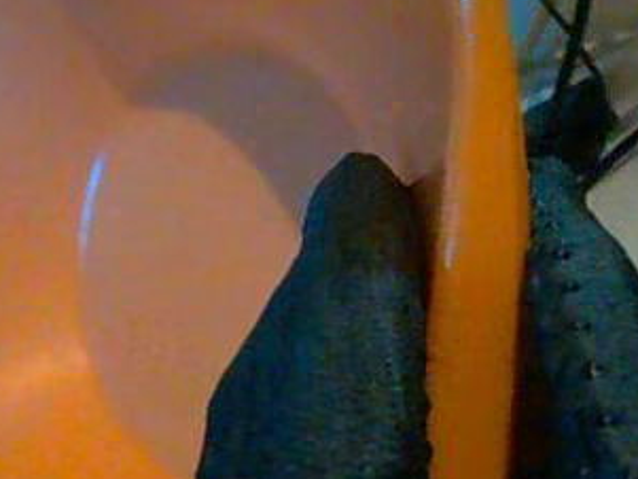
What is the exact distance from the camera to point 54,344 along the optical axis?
0.197 m

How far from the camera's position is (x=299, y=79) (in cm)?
14.1

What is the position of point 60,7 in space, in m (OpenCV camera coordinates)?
(-0.055, -0.050, 0.180)

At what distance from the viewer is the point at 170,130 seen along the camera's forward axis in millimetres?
172

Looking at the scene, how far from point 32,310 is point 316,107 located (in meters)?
0.095

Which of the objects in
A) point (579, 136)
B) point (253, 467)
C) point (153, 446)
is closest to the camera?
point (253, 467)

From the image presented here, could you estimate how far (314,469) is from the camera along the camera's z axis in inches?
2.32

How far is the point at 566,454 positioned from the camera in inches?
2.47

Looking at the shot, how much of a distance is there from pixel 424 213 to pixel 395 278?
0.52 inches

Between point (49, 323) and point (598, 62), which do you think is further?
point (598, 62)

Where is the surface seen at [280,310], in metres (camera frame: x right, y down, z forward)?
(-0.003, 0.005, 0.070)

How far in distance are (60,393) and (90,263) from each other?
28 millimetres

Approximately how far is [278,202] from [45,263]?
0.073 meters

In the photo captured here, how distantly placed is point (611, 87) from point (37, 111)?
32.4cm

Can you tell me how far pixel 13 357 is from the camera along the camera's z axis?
0.200 meters

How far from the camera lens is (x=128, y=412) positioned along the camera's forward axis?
18.3 cm

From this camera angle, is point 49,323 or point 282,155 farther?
point 49,323

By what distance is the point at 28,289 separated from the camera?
19.9 cm

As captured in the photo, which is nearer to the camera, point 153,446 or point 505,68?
point 505,68

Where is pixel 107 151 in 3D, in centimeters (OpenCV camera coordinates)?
(-4.6, -2.0, 18.8)

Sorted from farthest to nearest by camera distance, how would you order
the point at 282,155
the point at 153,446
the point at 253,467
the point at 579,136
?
the point at 579,136 → the point at 153,446 → the point at 282,155 → the point at 253,467

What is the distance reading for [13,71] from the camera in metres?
0.191

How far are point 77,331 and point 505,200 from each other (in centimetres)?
14.2
